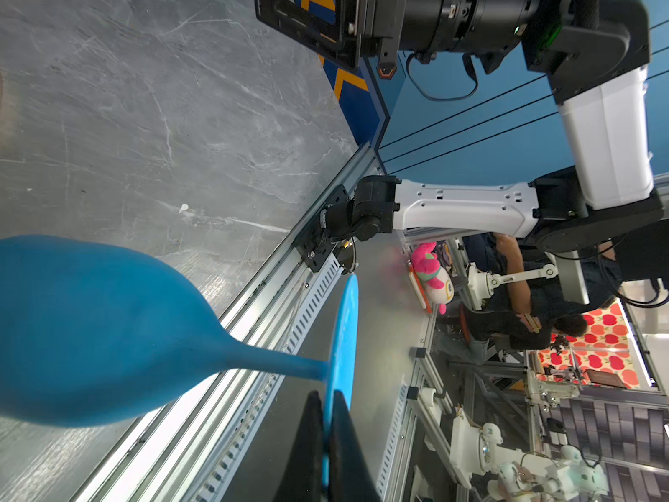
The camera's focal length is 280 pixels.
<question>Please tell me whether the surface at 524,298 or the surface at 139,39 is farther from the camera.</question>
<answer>The surface at 524,298.</answer>
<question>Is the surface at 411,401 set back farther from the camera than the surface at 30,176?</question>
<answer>Yes.</answer>
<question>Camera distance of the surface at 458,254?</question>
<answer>122.7 cm.</answer>
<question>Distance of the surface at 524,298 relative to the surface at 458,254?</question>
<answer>40.9 cm.</answer>
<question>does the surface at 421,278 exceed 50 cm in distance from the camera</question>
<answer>Yes.</answer>
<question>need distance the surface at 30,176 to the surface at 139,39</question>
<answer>19.2 cm.</answer>
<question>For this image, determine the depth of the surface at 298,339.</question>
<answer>44.9 cm.</answer>
